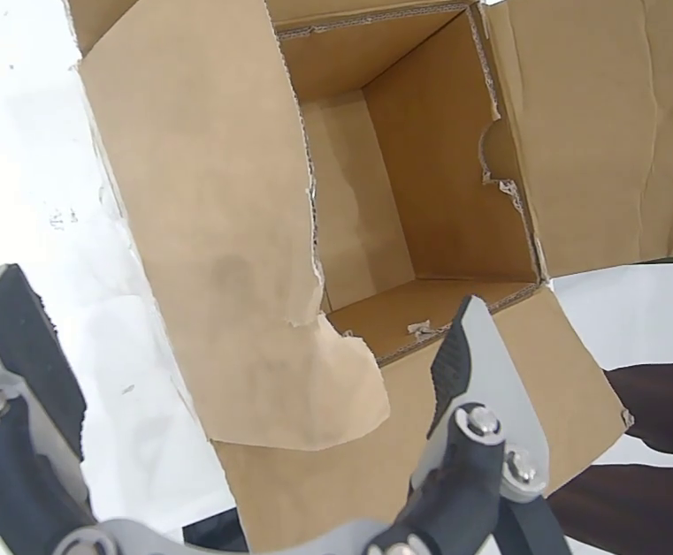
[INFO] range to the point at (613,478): 88.4 centimeters.
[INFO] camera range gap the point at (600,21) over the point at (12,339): 26.0 centimeters.
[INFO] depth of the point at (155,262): 22.6 centimeters.
